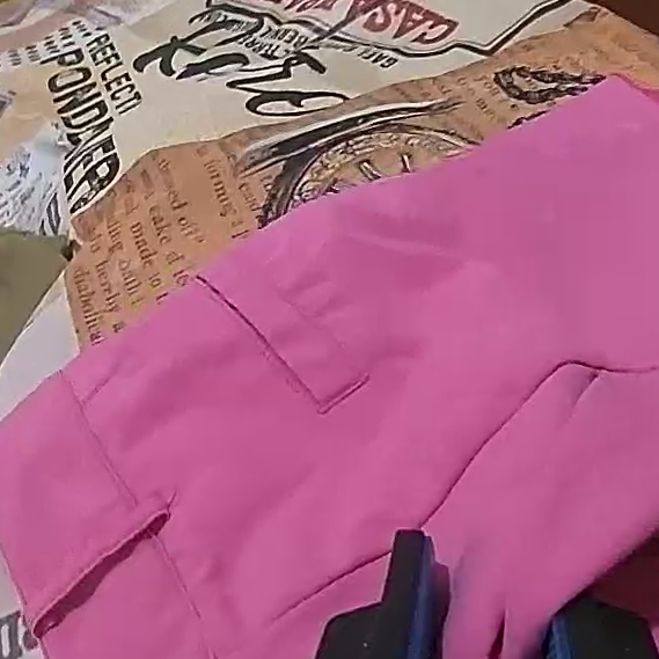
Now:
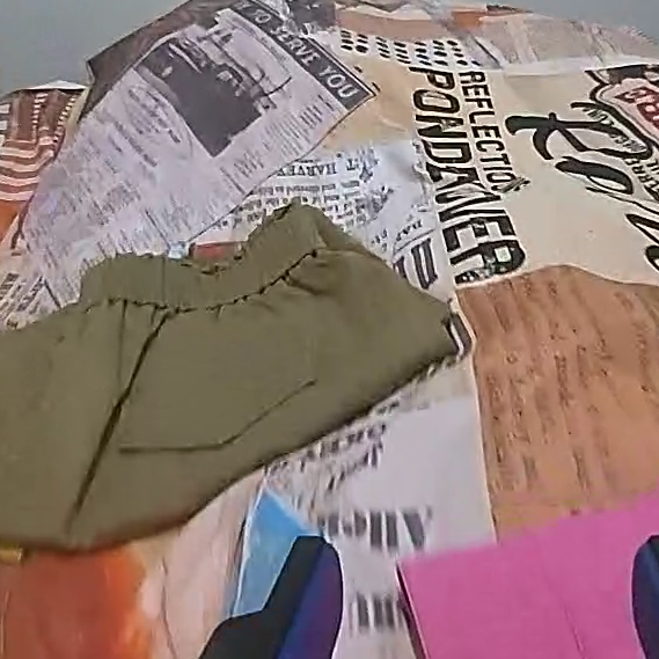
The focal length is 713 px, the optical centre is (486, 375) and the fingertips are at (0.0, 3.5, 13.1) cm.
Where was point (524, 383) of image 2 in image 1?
[107, 263]
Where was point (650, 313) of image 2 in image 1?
[225, 148]
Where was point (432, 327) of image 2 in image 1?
[55, 261]
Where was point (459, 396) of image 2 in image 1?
[53, 301]
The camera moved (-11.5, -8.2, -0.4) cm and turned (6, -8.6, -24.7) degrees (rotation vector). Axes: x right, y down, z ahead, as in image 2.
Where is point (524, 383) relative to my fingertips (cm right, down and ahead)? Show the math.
Match in image 1: (107, 263)
Lens distortion: too large to triangulate
Depth by eye ≈ 32.1 cm
Right of the camera = (x − centre x) × depth / focal length = (524 − 486) × 32.1 / 713 = 1.7 cm
Down from the camera = (y − centre y) × depth / focal length = (383 − 375) × 32.1 / 713 = 0.4 cm
Offset = (right, down, depth) − fingertips = (1.7, 0.4, 32.1) − (0.0, 3.5, 13.1) = (1.7, -3.1, 19.0) cm
Between the fingers? no
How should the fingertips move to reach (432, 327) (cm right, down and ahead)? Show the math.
Match in image 1: (55, 261)
Lens distortion: too large to triangulate
Depth by eye ≈ 37.2 cm
Right of the camera = (x − centre x) × depth / focal length = (432 − 486) × 37.2 / 713 = -2.8 cm
Down from the camera = (y − centre y) × depth / focal length = (327 − 375) × 37.2 / 713 = -2.5 cm
Offset = (right, down, depth) − fingertips = (-2.8, -2.5, 37.2) − (0.0, 3.5, 13.1) = (-2.8, -6.0, 24.1) cm
Between the fingers? no
